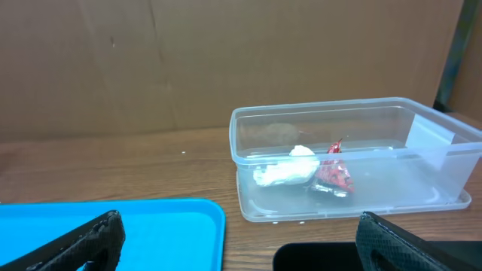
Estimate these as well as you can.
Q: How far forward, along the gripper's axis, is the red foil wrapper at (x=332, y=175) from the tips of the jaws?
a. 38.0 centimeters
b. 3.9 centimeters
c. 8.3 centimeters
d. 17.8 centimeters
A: d.
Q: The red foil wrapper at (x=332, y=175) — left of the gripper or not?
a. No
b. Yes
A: a.
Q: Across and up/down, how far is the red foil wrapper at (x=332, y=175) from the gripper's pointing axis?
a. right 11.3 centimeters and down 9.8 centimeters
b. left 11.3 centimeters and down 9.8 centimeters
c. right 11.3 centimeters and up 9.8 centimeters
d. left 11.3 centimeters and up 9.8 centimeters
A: a.
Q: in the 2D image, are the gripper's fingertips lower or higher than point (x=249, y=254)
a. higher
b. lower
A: a.
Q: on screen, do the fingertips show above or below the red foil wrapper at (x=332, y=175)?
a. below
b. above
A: a.
